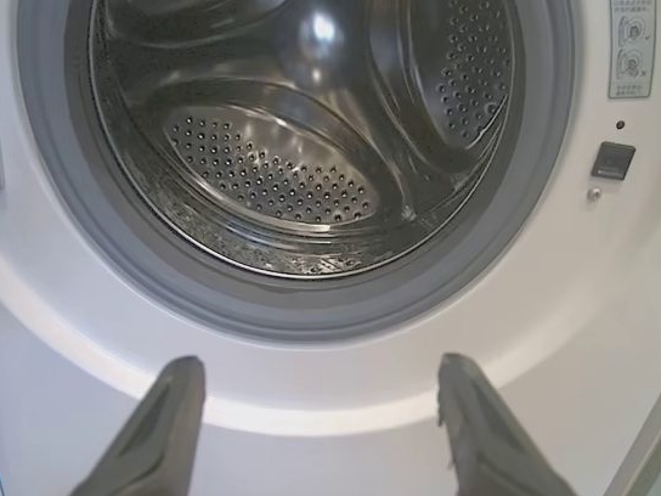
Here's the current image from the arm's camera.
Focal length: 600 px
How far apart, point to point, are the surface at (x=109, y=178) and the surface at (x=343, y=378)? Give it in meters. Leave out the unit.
0.225
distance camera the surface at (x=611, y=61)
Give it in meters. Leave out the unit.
0.351
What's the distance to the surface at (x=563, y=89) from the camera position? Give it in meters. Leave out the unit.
0.359
